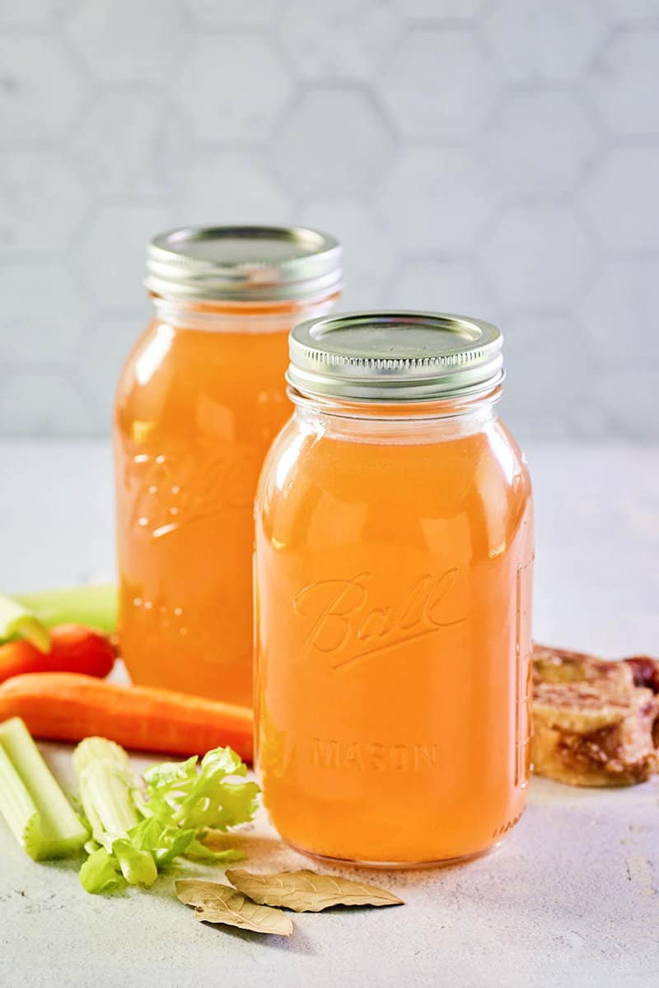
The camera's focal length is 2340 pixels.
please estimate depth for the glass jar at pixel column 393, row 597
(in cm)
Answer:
95.7 cm
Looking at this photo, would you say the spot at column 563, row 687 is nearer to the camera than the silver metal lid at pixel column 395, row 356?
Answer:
no
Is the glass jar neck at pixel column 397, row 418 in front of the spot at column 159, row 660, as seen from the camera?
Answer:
yes
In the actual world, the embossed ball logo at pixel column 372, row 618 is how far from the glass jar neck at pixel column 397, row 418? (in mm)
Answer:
83 mm
